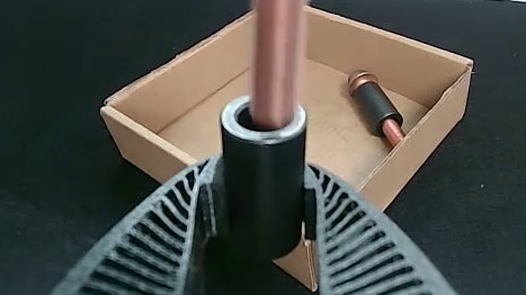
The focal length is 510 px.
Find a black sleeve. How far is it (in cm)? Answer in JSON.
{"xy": [261, 171], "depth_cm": 11.0}
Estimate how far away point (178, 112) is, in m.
0.363
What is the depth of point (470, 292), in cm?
24.9
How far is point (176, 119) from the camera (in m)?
0.363
